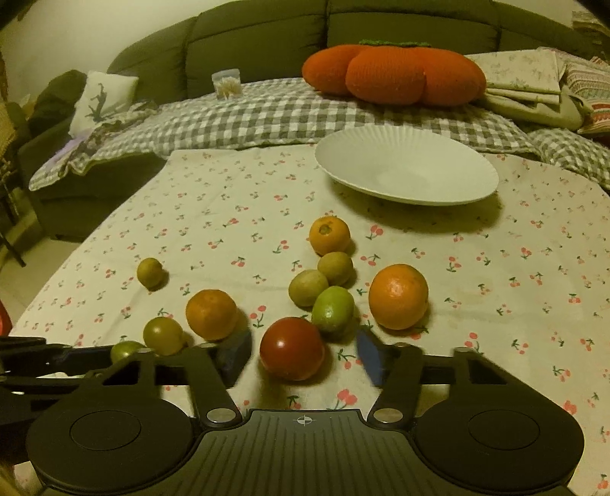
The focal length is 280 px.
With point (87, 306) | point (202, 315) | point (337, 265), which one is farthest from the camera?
point (87, 306)

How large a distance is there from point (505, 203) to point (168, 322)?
367 millimetres

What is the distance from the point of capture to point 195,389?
0.220 ft

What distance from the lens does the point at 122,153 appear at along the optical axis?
54.3 cm

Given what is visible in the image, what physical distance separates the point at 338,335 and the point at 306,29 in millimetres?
1011

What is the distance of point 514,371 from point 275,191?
30.7 cm

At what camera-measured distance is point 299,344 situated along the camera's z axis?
149 mm

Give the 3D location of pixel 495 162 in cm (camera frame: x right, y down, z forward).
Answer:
(28.1, -15.0, 33.3)

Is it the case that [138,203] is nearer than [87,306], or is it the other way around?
[87,306]

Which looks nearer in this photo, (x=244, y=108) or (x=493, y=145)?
(x=493, y=145)

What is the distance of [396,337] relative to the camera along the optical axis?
0.174 meters

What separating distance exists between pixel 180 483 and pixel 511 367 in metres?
0.189

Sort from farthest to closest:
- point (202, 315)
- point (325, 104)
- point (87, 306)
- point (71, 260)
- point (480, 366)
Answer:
point (325, 104)
point (71, 260)
point (87, 306)
point (202, 315)
point (480, 366)

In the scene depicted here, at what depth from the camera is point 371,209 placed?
0.907 ft

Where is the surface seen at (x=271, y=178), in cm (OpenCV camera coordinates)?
(-4.6, -11.5, 36.9)

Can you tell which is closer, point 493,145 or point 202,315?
point 202,315

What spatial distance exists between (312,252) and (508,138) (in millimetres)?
396

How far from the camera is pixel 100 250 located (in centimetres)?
29.6

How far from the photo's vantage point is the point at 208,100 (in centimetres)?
77.7

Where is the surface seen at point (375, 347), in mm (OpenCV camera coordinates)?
(27, 32, 104)

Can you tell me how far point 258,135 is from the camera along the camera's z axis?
0.445 meters

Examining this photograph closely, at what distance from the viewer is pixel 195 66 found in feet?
2.890

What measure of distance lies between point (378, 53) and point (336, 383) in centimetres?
47.6
